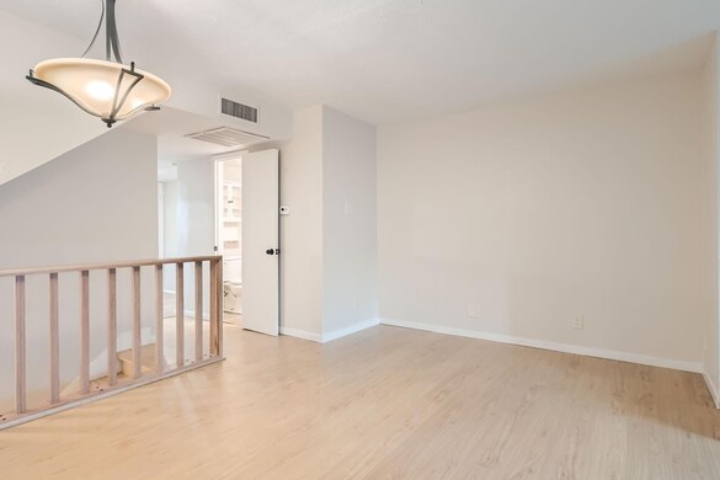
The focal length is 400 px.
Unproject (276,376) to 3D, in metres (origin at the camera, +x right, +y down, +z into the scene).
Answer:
(-0.66, 1.07, 3.16)

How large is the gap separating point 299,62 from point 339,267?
209 centimetres

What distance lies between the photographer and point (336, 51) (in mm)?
2876

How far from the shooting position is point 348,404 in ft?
8.65

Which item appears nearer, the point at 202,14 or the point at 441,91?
the point at 202,14

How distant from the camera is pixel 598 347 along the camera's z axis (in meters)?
3.55

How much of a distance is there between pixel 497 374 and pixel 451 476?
4.74 feet

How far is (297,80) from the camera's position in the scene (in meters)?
3.43

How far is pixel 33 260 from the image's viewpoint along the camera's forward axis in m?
3.32

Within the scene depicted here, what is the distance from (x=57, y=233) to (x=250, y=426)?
252cm

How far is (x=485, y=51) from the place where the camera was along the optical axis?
287 cm

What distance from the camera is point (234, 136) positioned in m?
4.08

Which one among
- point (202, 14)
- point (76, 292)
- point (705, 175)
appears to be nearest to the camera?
point (202, 14)

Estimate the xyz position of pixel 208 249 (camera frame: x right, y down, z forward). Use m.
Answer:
(-2.00, 0.12, 5.32)

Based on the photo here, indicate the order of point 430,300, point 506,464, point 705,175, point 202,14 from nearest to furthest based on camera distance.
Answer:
point 506,464, point 202,14, point 705,175, point 430,300

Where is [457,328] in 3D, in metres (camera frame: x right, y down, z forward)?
(1.06, 0.95, 4.34)

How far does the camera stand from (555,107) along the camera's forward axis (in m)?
3.71

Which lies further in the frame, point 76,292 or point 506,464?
point 76,292

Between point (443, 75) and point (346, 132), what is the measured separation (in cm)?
139

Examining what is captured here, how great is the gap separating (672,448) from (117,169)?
15.3 feet

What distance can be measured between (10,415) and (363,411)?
210cm

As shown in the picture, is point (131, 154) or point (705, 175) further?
point (131, 154)

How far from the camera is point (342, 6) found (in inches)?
91.2
